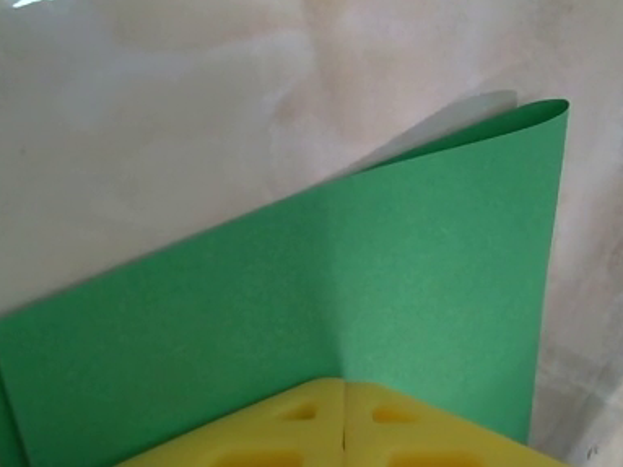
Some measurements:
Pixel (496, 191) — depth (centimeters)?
10.6 cm.

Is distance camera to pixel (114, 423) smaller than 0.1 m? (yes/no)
Yes.

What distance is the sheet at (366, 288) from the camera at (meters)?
0.092 m.

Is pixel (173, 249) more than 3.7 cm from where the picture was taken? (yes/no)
Yes.

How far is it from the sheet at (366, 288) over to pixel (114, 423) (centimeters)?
3.8 cm.

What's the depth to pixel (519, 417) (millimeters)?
142 mm.

